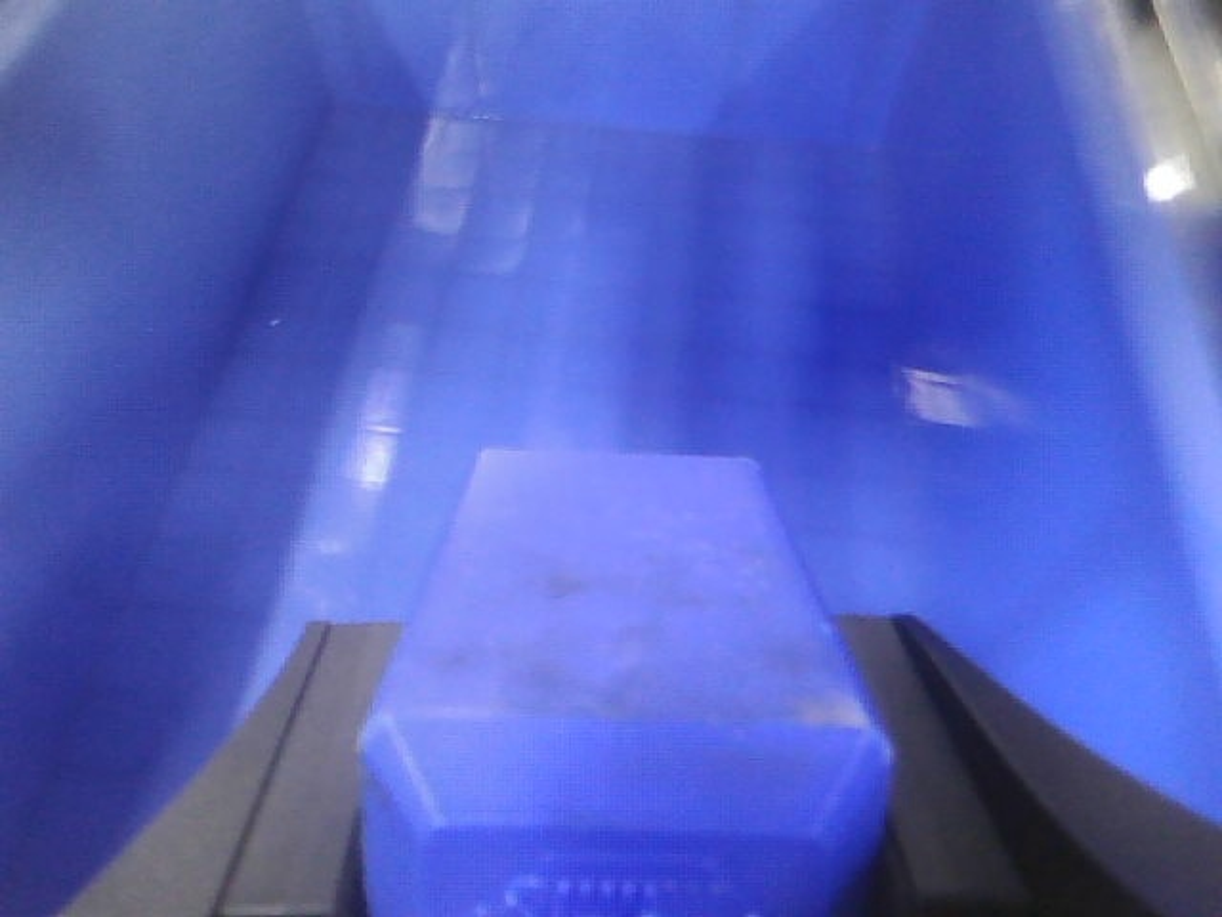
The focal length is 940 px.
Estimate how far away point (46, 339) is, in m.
0.310
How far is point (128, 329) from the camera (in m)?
0.355
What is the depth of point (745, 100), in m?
0.510
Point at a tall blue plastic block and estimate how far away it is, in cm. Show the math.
Location: (621, 725)
Edge pixels: (382, 683), (856, 683)
Size in pixels = 856 − 382 = 474 px
True size ≈ 3.8 cm
Distance from the camera = focal length × true size / size in pixels = 940 × 3.8 / 474 = 7.5 cm
